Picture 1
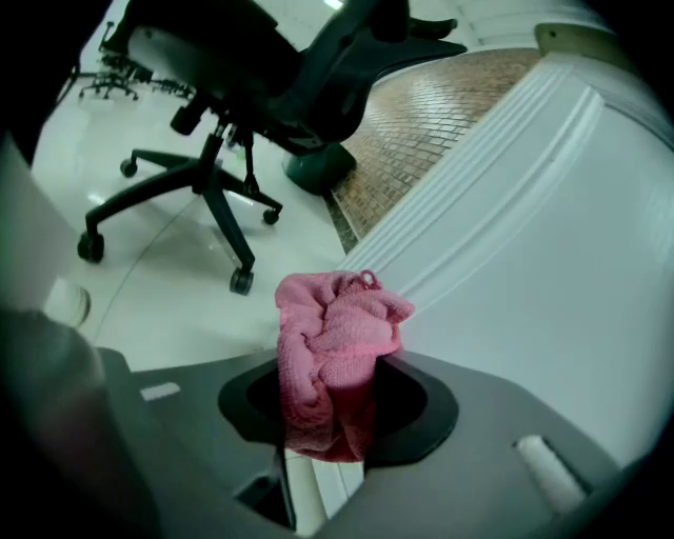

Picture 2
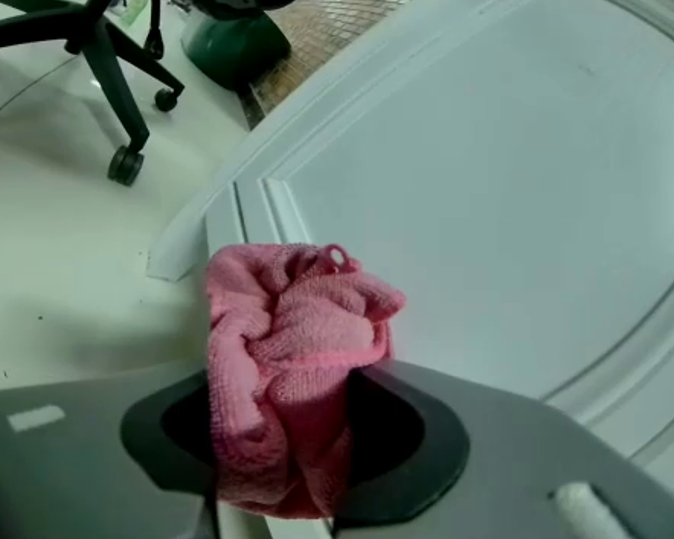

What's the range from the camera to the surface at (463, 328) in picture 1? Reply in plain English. The surface at (463, 328) in picture 1 lies at roughly 7.8 centimetres from the camera.
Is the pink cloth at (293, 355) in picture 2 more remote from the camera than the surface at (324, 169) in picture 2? no
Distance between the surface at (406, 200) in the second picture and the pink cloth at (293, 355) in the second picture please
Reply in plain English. In the real scene, the surface at (406, 200) in the second picture and the pink cloth at (293, 355) in the second picture are separated by 9.6 centimetres, point to point.
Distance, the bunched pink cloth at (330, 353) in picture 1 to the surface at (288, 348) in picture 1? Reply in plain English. The real-world distance between the bunched pink cloth at (330, 353) in picture 1 and the surface at (288, 348) in picture 1 is approximately 2.2 centimetres.
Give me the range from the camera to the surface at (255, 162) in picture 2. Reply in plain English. From where the picture was taken, the surface at (255, 162) in picture 2 is about 18.8 centimetres away.
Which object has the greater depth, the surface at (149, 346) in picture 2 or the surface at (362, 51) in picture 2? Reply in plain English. Between the surface at (362, 51) in picture 2 and the surface at (149, 346) in picture 2, the one that lies farther from the camera is the surface at (149, 346) in picture 2.
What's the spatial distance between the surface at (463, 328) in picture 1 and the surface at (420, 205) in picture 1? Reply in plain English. The segment joining the surface at (463, 328) in picture 1 and the surface at (420, 205) in picture 1 has a length of 10.4 centimetres.
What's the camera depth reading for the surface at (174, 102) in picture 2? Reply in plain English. The camera is separated from the surface at (174, 102) in picture 2 by 46.2 centimetres.
